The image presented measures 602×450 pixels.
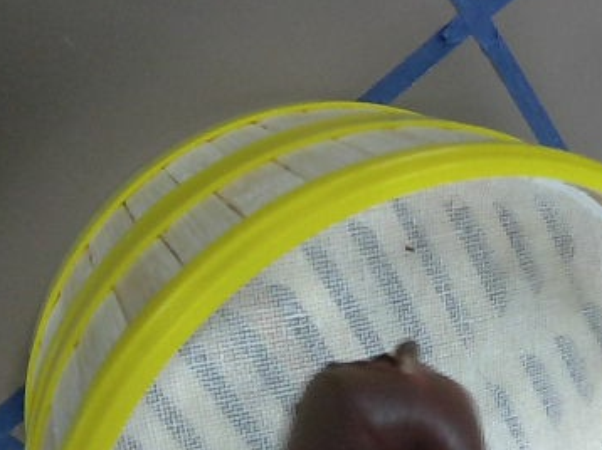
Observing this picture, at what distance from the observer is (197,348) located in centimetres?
20.9

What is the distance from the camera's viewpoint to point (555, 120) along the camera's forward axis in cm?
32.9

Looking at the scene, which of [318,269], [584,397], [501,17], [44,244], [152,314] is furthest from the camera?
[501,17]

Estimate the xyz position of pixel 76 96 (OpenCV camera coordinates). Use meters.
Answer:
(-0.074, -0.043, 0.269)

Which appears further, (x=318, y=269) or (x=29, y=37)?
(x=29, y=37)

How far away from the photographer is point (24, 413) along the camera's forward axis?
28.8cm

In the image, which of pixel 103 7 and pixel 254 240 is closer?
pixel 254 240

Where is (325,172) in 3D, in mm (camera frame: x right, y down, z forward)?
(6, -13, 193)

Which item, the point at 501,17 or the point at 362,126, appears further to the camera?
the point at 501,17

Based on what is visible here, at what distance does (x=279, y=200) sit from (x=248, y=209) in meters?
0.01

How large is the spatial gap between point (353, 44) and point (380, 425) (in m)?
0.18

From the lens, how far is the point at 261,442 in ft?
0.73

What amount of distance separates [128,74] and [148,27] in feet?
0.06

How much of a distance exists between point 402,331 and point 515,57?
144 millimetres

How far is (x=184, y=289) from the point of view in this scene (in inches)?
6.81

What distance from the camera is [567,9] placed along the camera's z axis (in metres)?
0.32

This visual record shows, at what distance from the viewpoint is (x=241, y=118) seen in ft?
0.93

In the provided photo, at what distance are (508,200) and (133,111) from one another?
0.13 metres

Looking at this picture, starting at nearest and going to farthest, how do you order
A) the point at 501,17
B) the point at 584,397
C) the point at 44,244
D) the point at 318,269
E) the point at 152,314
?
the point at 152,314 < the point at 318,269 < the point at 584,397 < the point at 44,244 < the point at 501,17

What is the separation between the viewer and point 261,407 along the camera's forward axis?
0.22m

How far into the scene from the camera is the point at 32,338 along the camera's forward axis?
0.28m

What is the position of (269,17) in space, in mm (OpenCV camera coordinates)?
(-11, -74, 282)

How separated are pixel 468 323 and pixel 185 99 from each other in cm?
12.6
